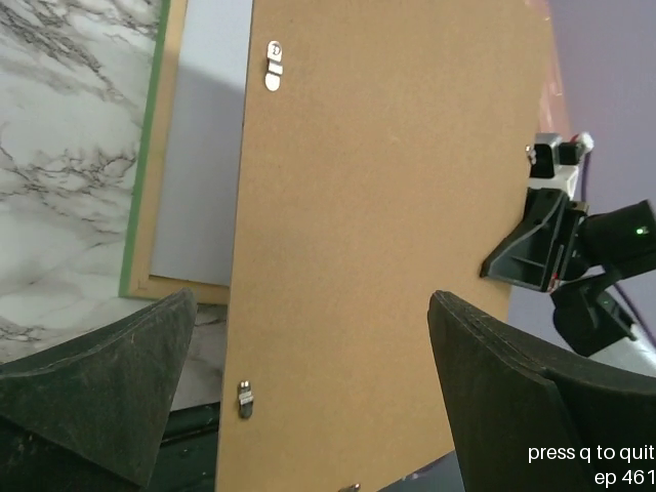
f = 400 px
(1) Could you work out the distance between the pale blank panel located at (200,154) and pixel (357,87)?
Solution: roughly 224 millimeters
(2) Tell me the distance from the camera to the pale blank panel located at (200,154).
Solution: roughly 403 millimeters
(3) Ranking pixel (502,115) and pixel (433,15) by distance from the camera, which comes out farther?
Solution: pixel (502,115)
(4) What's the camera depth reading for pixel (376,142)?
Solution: roughly 250 millimeters
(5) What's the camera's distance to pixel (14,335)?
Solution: roughly 281 millimeters
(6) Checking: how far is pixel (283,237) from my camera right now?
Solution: roughly 218 millimeters
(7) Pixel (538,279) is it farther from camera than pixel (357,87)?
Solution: yes
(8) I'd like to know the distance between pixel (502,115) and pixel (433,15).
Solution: roughly 112 millimeters
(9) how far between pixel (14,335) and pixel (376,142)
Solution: roughly 284 millimeters
